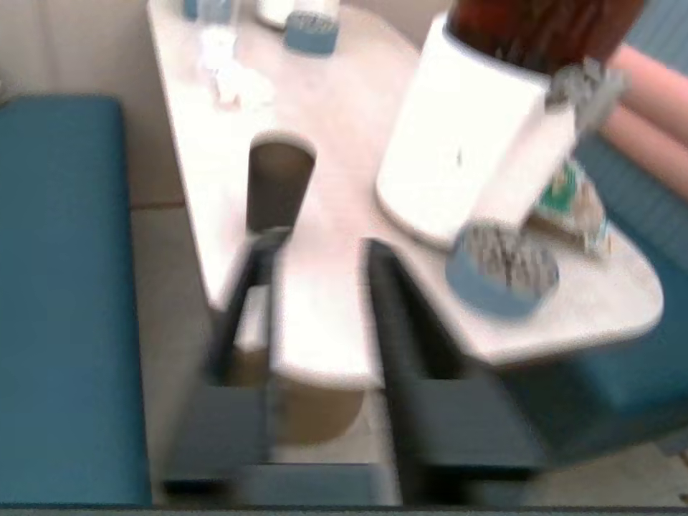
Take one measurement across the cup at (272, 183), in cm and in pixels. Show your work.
True span ≈ 6.6 cm
Edge pixels: (248, 182), (308, 185)
Span in pixels = √((308 - 248)² + (185 - 182)²) = 60 px
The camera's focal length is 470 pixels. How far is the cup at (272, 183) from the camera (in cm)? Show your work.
Distance = focal length · true span / span in pixels = 470 · 6.6 / 60 = 51.7 cm
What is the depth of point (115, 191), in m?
1.07
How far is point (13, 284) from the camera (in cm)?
82.4
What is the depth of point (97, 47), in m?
1.31
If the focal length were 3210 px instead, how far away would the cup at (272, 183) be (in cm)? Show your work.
Distance = focal length · true span / span in pixels = 3210 · 6.6 / 60 = 353.1 cm
